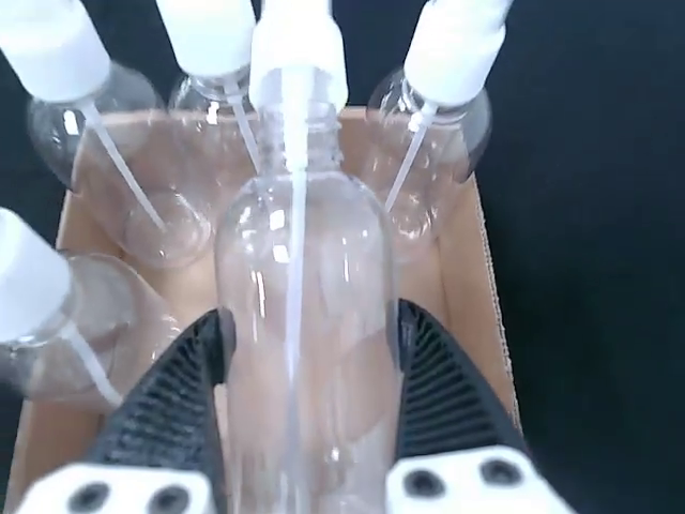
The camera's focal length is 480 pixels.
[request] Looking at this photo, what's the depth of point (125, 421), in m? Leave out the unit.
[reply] 0.089
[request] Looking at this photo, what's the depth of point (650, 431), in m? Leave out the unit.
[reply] 0.206
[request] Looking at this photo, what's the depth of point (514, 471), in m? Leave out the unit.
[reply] 0.077
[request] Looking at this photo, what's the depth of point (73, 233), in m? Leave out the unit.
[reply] 0.188
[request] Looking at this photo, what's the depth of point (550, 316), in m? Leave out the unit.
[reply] 0.224
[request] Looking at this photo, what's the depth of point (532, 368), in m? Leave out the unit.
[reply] 0.216
